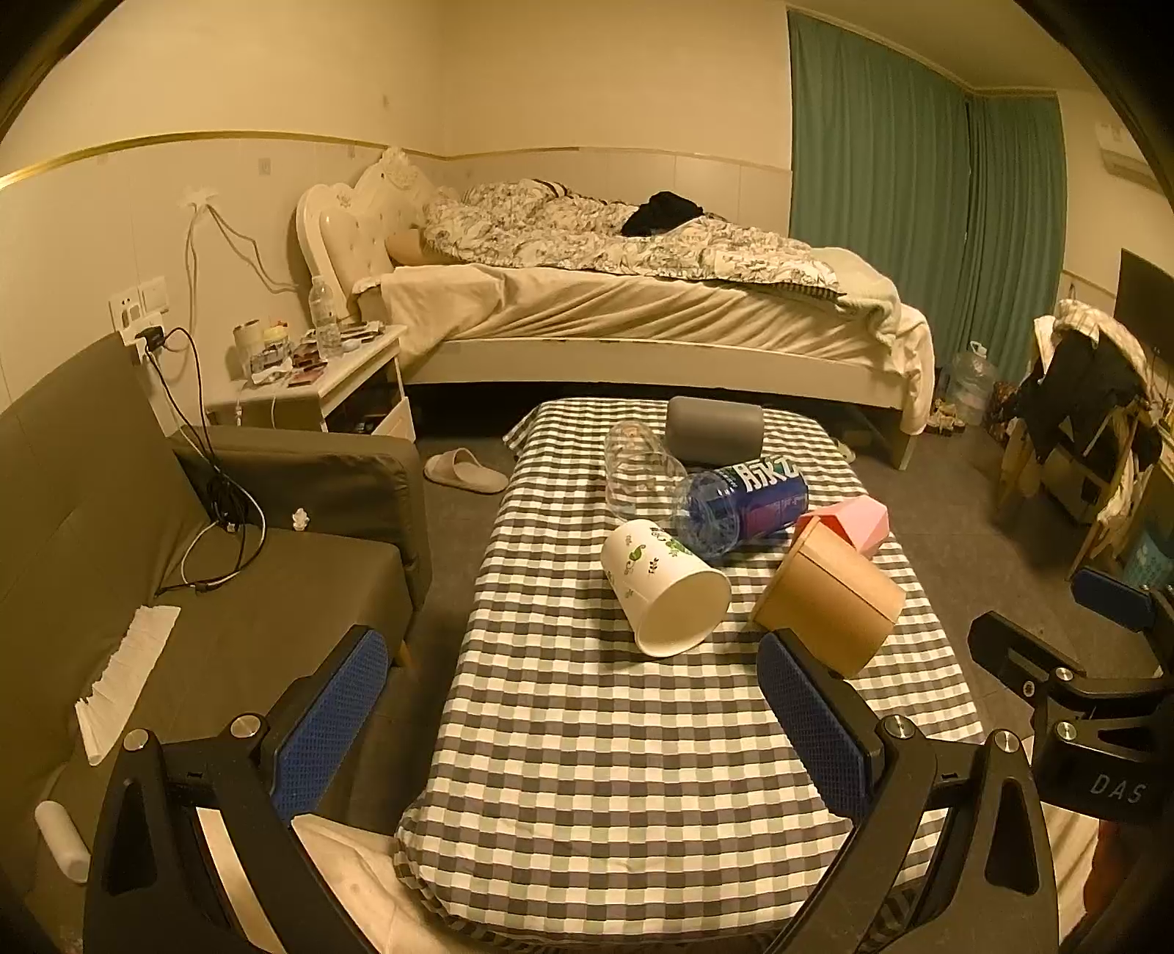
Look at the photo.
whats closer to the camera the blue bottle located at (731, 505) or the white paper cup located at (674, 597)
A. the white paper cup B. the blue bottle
A
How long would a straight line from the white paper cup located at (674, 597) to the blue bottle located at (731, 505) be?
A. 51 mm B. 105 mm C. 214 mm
B
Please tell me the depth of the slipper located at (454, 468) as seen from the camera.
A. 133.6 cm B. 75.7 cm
A
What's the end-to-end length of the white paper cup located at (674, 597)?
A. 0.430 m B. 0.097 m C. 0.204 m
B
